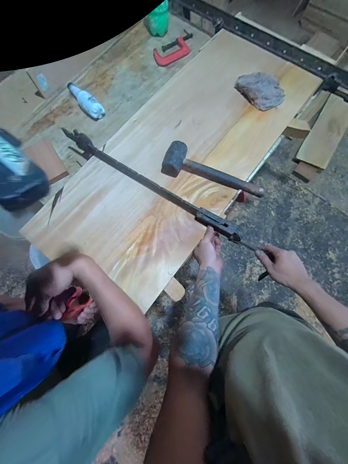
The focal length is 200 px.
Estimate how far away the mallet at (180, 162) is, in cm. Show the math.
Edges: (166, 151), (260, 198)
Physical span ~ 32.9 cm
Span in pixels = sqrt((260 - 166)**2 + (198 - 151)**2) = 105 px
Distance = focal length * physical span / span in pixels = 200 * 32.9 / 105 = 62.7 cm
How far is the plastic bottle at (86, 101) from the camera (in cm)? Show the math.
Edges: (68, 83), (102, 118)
Physical span ~ 19.1 cm
Span in pixels = sqrt((102 - 68)**2 + (118 - 83)**2) = 49 px
Distance = focal length * physical span / span in pixels = 200 * 19.1 / 49 = 78.0 cm
